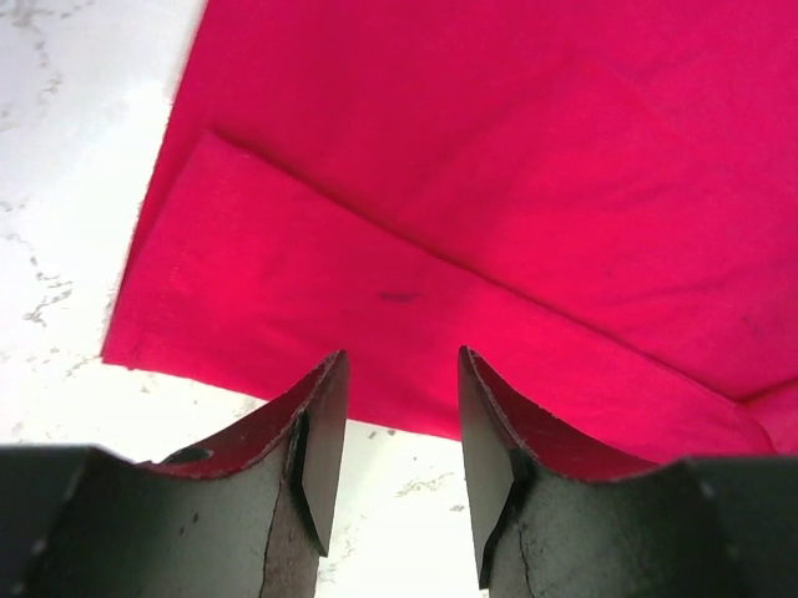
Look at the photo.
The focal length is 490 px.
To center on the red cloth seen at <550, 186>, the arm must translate right.
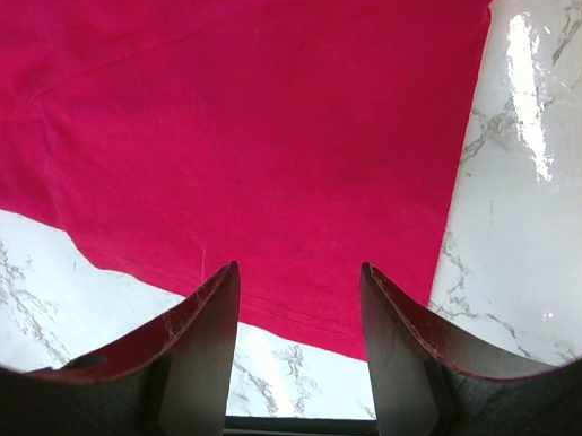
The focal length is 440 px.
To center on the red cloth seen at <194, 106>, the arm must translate left.
